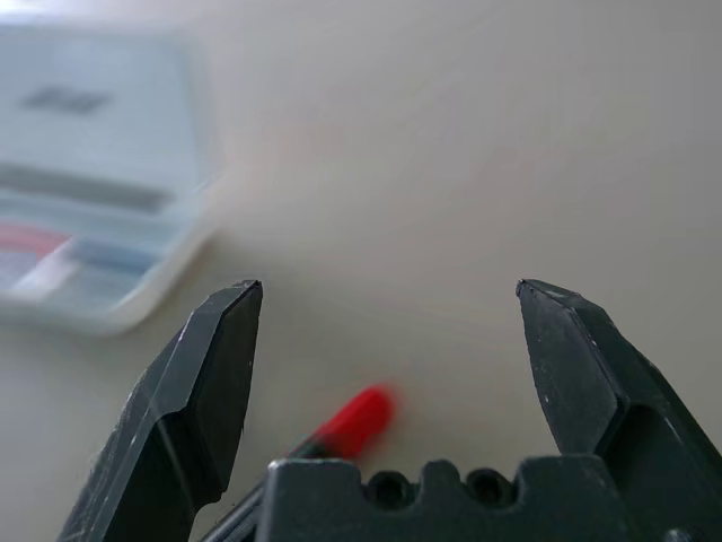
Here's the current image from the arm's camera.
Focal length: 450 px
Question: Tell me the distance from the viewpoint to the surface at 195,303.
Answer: Somewhere near 227 millimetres.

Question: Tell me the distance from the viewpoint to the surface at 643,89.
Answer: Somewhere near 356 millimetres.

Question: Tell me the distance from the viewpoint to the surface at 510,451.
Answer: Somewhere near 165 millimetres.

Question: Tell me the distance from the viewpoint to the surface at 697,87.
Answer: Somewhere near 354 millimetres.

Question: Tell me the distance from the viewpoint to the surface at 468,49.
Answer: Somewhere near 433 millimetres.

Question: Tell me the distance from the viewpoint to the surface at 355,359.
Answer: Somewhere near 197 millimetres.

